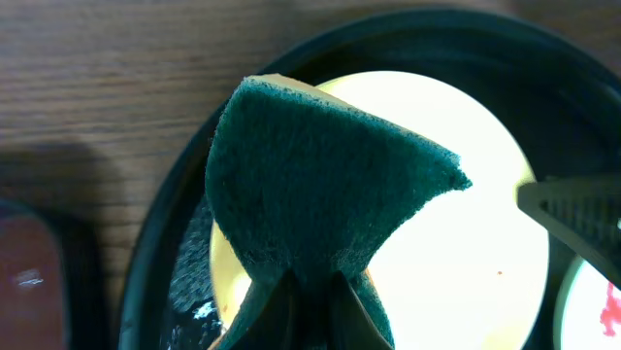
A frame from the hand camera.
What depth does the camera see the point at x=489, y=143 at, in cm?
17.8 centimeters
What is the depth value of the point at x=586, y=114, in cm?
20.7 centimeters
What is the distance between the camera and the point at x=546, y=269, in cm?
19.1 centimeters
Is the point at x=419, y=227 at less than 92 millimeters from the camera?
no
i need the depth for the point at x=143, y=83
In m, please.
0.170 meters
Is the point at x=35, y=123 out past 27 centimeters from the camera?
no
